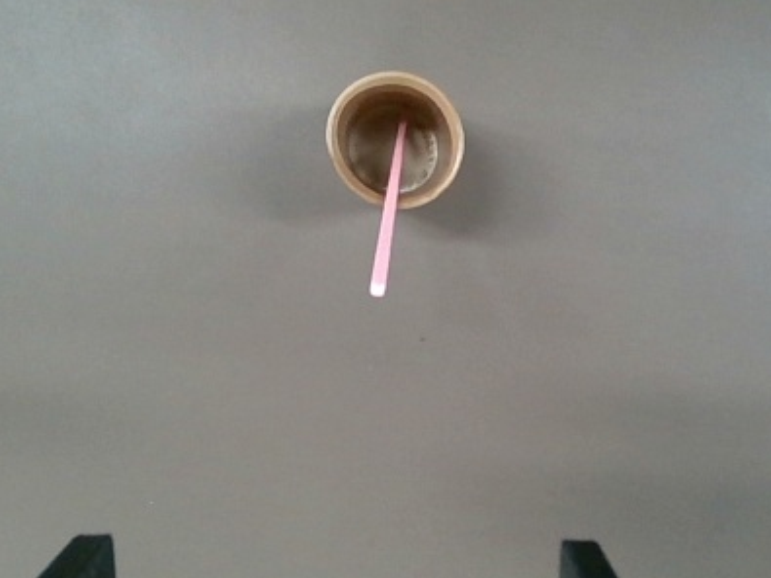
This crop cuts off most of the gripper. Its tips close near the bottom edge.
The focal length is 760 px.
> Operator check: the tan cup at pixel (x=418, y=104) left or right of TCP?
Right
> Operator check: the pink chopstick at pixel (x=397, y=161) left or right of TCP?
Right
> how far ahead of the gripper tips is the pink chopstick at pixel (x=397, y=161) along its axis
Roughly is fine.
~35 cm
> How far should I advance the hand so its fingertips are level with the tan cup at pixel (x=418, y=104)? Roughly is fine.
~35 cm
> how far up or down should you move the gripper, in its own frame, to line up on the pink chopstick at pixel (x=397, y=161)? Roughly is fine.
10 cm up
